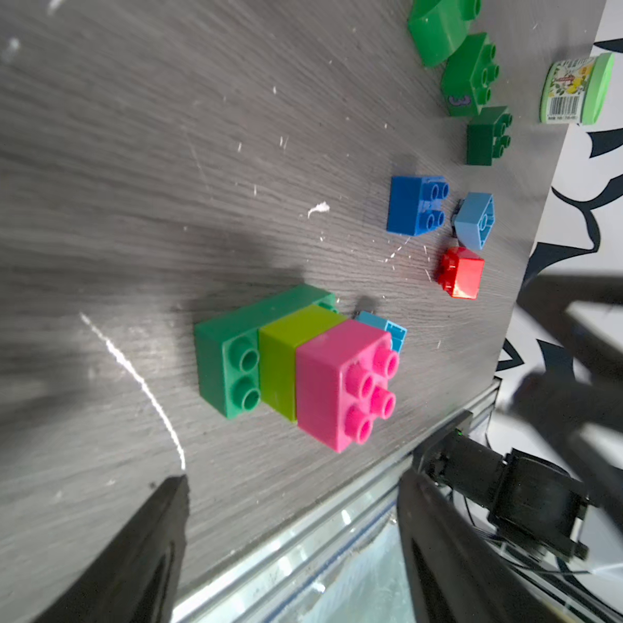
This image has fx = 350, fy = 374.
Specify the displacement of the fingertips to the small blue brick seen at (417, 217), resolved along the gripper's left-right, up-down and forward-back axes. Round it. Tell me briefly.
It's 7 centimetres right, 4 centimetres up and 14 centimetres forward.
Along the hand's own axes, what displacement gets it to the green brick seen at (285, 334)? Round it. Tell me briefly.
Move 0 centimetres left, 2 centimetres up and 5 centimetres forward.
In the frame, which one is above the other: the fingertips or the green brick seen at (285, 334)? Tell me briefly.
The green brick seen at (285, 334) appears above the fingertips in the frame.
